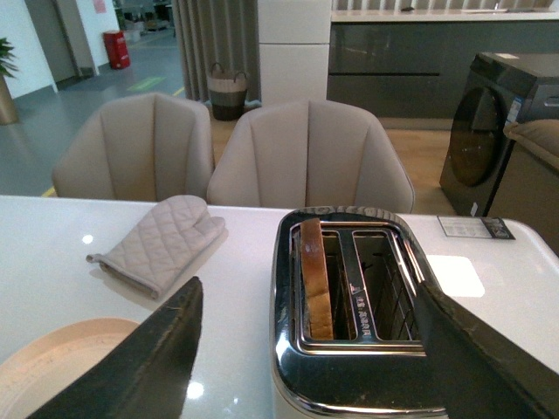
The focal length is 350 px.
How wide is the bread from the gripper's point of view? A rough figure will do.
about 2 centimeters
